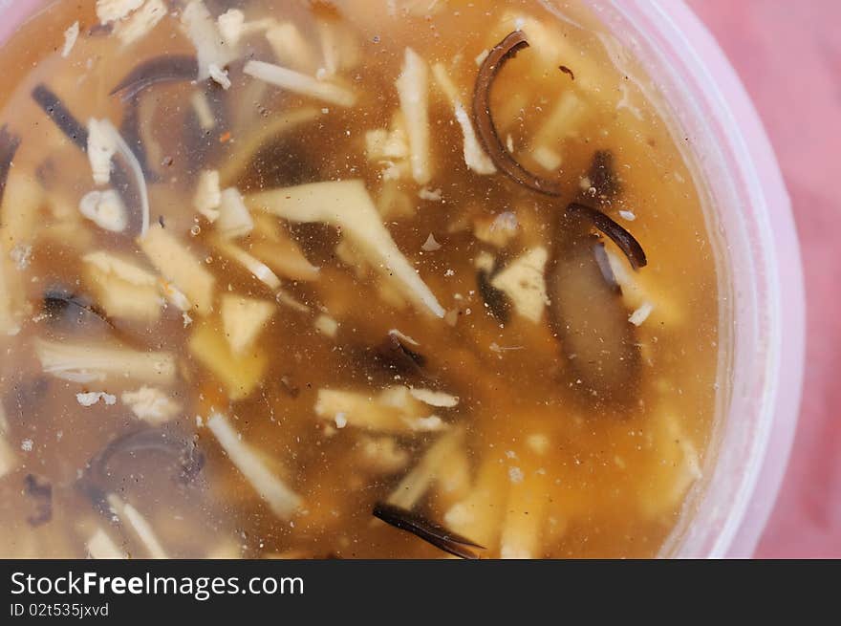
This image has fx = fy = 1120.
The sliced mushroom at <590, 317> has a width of 1 cm.
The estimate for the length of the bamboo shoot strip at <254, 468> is 2 cm.
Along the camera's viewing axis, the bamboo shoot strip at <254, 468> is 16 cm out.
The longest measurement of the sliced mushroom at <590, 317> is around 3 cm.
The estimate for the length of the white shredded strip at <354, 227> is 3 cm.
